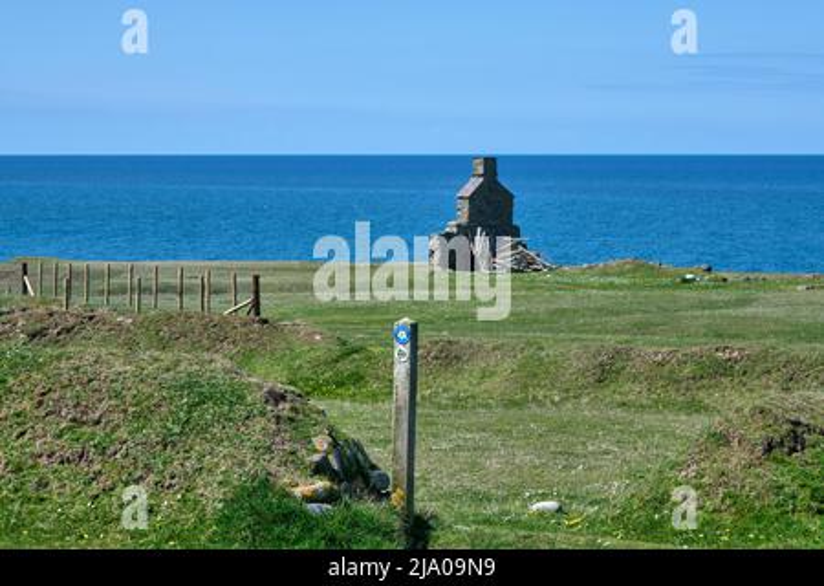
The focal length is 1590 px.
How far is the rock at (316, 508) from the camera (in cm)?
1860.9
